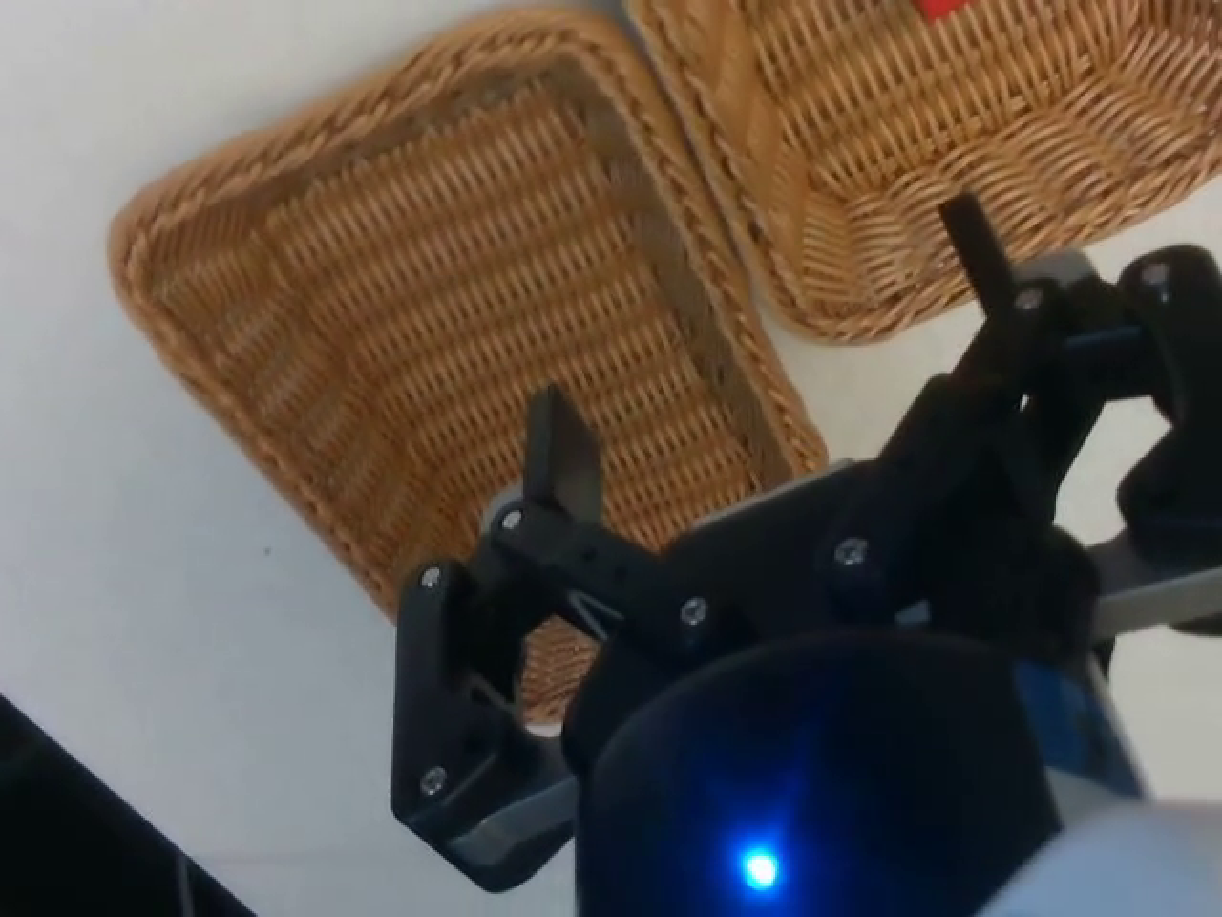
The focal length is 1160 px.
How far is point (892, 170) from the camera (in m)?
0.44
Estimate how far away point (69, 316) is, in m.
0.48
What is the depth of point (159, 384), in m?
0.50
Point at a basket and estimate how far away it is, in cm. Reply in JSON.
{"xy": [482, 228], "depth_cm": 44.9}
